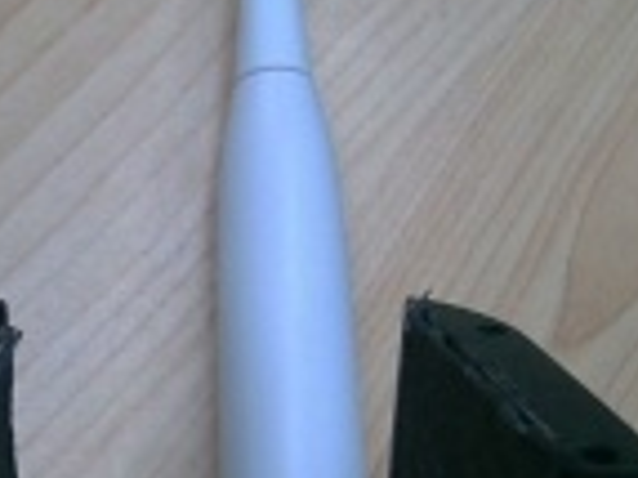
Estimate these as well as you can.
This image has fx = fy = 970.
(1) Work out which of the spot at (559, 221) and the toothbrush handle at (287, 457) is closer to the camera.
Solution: toothbrush handle at (287, 457)
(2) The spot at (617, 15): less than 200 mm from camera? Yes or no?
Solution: no
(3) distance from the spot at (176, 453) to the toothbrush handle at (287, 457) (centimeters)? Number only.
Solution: 2.4
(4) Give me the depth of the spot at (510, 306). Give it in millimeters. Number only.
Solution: 206
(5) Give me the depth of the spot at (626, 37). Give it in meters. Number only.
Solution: 0.237
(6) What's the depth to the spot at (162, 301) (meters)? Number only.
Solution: 0.189
